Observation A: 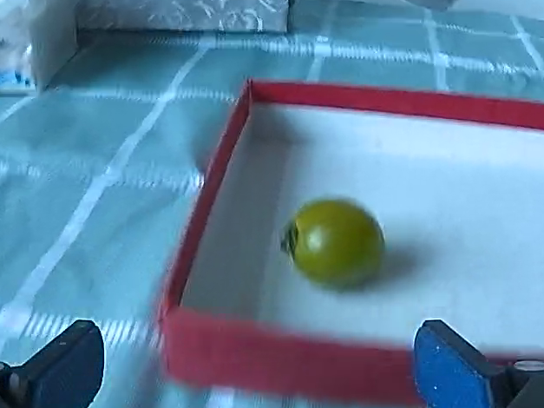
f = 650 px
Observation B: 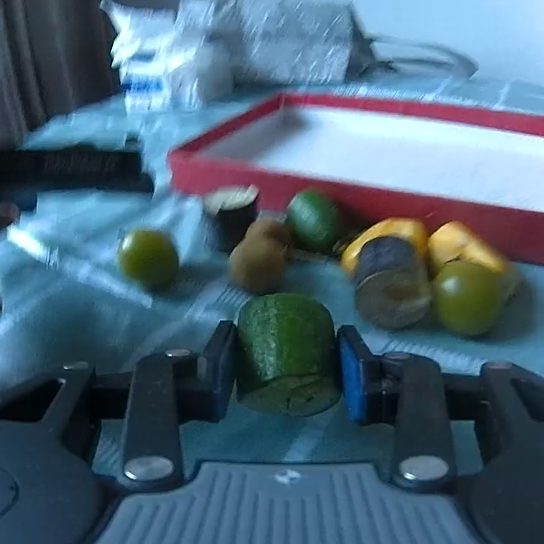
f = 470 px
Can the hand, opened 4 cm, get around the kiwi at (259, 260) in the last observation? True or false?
true
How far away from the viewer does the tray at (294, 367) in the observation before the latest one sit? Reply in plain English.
The tray at (294, 367) in the observation before the latest one lies at roughly 19.1 cm from the camera.
